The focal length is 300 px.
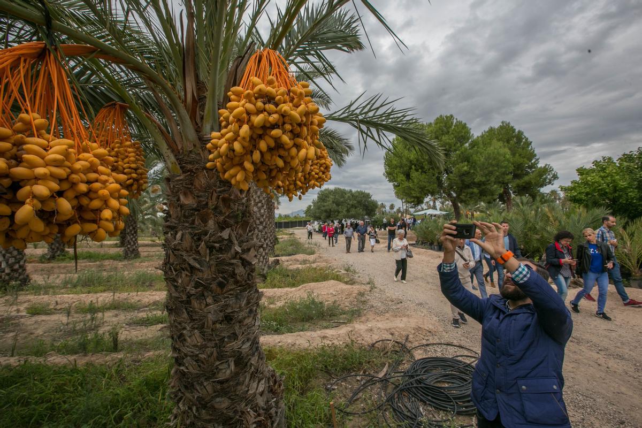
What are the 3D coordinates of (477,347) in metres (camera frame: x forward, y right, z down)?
(4.93, 2.56, 2.18)

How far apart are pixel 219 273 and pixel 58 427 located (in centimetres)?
231

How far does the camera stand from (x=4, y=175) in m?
1.11

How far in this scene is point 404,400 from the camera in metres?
3.53

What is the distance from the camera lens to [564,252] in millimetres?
6320

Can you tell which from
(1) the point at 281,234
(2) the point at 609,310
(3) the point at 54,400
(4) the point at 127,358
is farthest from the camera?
(1) the point at 281,234

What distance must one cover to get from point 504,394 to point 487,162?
24.2 meters

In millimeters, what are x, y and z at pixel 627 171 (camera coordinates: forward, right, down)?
(11555, 11764, -1631)

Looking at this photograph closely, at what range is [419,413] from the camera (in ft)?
10.9

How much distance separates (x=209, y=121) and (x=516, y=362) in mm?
2738

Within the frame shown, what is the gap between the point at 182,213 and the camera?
2287 millimetres

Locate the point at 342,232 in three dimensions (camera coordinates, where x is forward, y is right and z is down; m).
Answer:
(34.91, 2.45, 2.14)

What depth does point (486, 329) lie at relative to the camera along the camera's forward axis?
2260 millimetres

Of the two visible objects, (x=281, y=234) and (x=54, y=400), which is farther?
(x=281, y=234)

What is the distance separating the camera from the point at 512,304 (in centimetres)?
229

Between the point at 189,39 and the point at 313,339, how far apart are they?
4330 millimetres

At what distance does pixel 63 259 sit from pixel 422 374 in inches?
686

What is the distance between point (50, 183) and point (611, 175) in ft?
54.7

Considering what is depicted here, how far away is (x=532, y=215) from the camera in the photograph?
39.5ft

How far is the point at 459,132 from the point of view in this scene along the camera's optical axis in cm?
2378

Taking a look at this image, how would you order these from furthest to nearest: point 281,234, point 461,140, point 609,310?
point 281,234 > point 461,140 > point 609,310

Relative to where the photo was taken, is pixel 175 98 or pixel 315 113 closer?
pixel 315 113

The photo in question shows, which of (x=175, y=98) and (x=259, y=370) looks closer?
(x=175, y=98)
